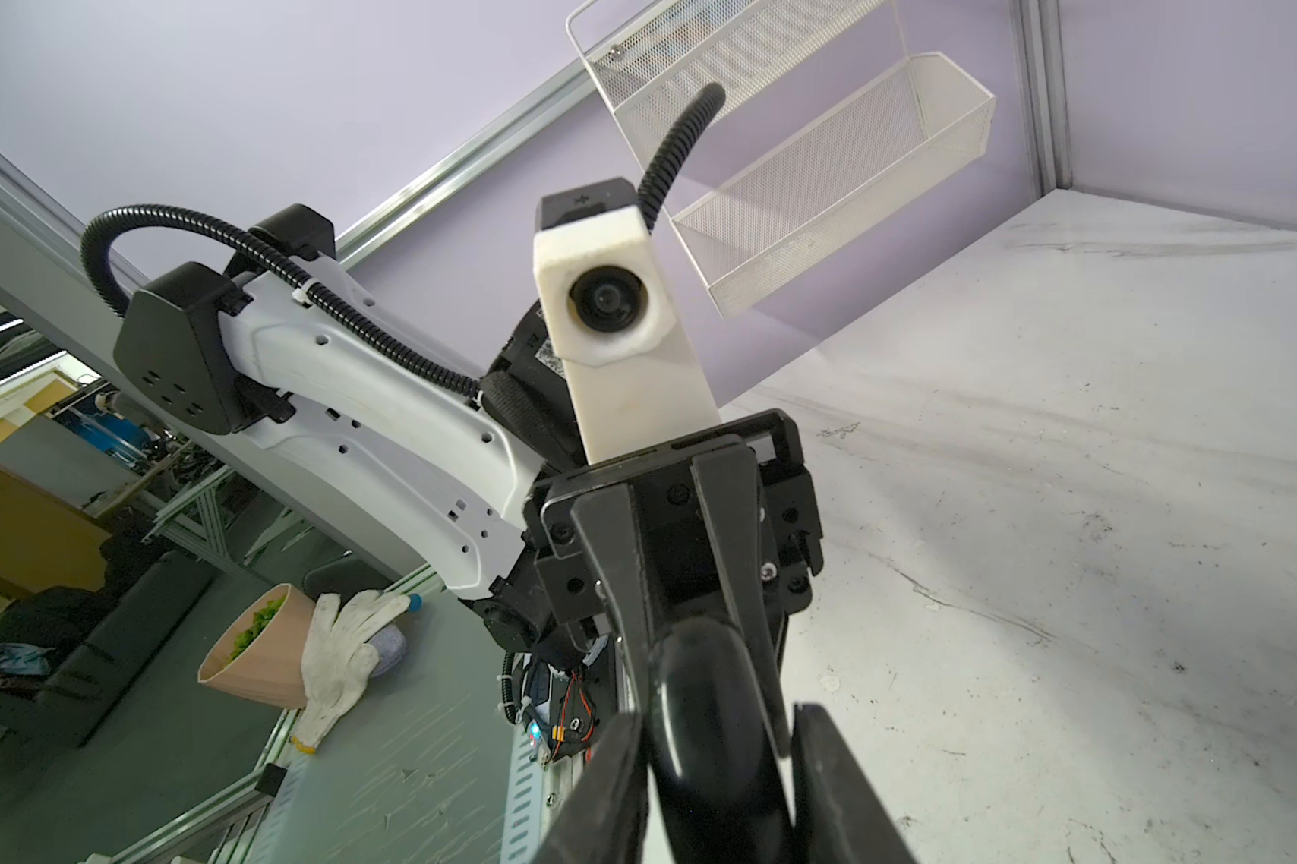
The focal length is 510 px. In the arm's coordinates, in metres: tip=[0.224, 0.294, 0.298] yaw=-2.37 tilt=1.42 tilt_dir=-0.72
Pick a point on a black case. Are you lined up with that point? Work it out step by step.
Black case: pixel (718, 773)
Where the gripper would land if lowered vertically: below the picture
Offset right in the picture ~ 0.007 m
Offset up in the picture ~ -0.013 m, after correcting for the viewing angle (in raw pixels, the point is above the landing spot)
Picture right, in the arm's axes = (cos(yaw), sin(yaw)) = (cos(-2.37), sin(-2.37)) = (-0.717, -0.697)
Picture up, in the arm's axes = (-sin(yaw), cos(yaw)) = (0.697, -0.717)
Move = offset right * picture right + offset up * picture up = 0.007 * (-0.717, -0.697) + (-0.013) * (0.697, -0.717) = (-0.014, 0.004) m
Target = tip + move = (0.224, 0.294) + (-0.014, 0.004) = (0.210, 0.298) m
Distance to move = sqrt((-0.014)**2 + 0.004**2) = 0.015 m
Lined up (within 0.02 m)? 0.015 < 0.02, so yes
